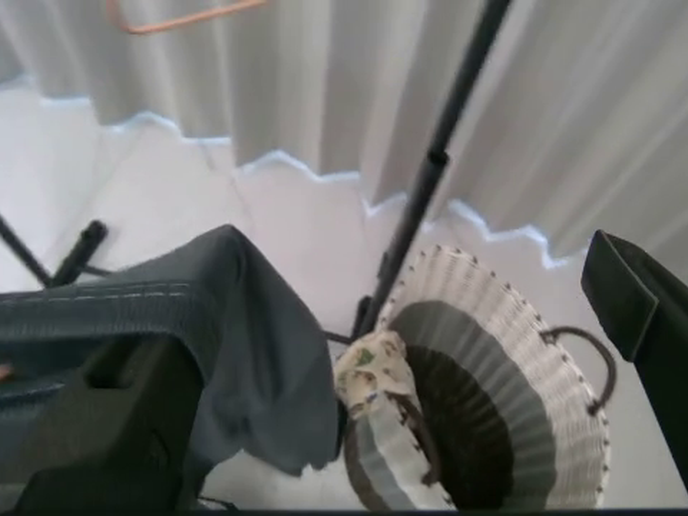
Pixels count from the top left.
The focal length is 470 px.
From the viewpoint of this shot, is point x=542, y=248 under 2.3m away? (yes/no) Yes
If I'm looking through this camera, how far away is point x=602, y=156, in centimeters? Point x=602, y=156 sits about 107.2cm away.
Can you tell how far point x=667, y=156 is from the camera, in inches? About 39.6in from the camera.
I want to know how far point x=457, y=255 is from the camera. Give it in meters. It's roughly 0.807m from the lens.
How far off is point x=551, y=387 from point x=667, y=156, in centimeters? That's roughly 64.3cm.
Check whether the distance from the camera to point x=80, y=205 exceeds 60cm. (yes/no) Yes
